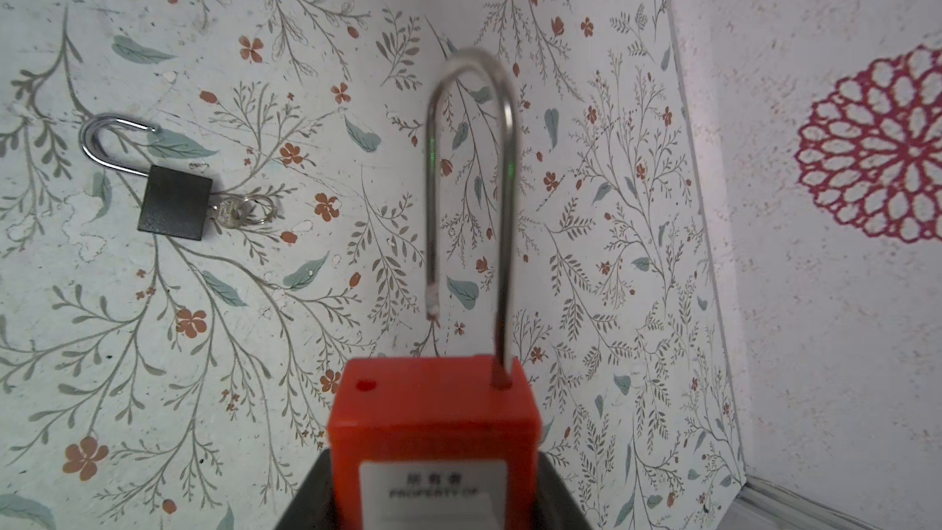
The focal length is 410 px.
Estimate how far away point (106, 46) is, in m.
0.20
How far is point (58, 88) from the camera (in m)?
0.19
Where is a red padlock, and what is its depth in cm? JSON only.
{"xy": [433, 427], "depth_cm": 7.0}
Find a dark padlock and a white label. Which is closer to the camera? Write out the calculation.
Dark padlock: pixel (177, 194), depth: about 20.8 cm
White label: pixel (433, 504), depth: about 7.4 cm
Depths: 7.4 < 20.8
Answer: white label
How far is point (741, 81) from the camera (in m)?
0.46
